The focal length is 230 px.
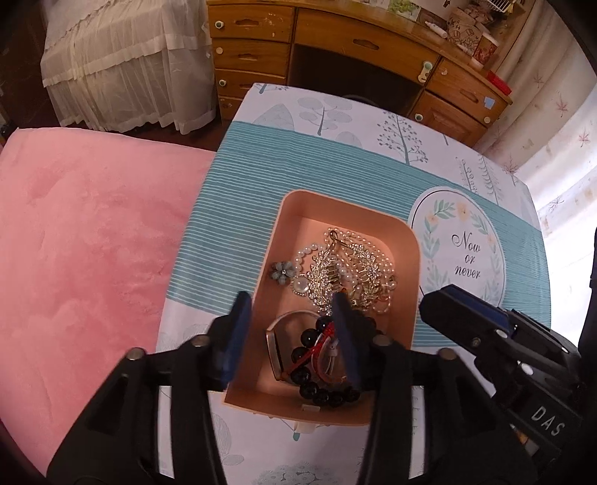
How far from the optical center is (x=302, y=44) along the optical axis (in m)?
0.606

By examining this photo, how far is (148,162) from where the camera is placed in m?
0.382

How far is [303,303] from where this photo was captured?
19.7cm

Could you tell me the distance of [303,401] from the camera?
158 millimetres

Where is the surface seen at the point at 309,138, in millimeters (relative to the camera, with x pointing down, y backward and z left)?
(-122, -272, -20)

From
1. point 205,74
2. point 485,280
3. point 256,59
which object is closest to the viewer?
point 485,280

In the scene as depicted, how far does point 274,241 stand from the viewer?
0.173 meters

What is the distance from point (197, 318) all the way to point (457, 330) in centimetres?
19.5

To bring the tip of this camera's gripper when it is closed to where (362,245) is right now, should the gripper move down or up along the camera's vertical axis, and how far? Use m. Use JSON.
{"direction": "up", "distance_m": 0.024}

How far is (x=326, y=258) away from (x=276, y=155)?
0.137 metres

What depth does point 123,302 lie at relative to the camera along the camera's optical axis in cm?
28.8

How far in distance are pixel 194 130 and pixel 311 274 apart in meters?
1.162

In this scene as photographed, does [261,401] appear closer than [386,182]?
Yes

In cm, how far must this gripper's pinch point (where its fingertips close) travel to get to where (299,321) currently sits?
7.3

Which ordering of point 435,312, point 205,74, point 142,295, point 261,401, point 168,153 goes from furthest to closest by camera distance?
point 205,74 > point 168,153 > point 142,295 > point 261,401 > point 435,312

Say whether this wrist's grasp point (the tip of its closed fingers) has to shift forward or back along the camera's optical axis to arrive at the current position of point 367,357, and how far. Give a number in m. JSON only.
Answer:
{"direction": "back", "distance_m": 0.052}

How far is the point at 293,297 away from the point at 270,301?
2.1 cm

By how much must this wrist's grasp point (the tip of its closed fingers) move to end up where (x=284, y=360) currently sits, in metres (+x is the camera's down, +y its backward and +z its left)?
(0.070, -0.040, 0.007)

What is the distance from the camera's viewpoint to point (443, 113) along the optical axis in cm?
67.4

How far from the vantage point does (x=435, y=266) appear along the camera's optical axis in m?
0.227

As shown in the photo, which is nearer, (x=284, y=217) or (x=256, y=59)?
(x=284, y=217)

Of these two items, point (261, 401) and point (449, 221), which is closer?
point (261, 401)

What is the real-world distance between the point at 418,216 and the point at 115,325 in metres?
0.478

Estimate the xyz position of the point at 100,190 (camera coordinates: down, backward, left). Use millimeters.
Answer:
(-92, -346, 401)

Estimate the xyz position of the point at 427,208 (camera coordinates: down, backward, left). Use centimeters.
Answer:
(-3.3, -25.5, -17.0)

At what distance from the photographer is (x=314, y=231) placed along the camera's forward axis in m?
0.223

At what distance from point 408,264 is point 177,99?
1.067m
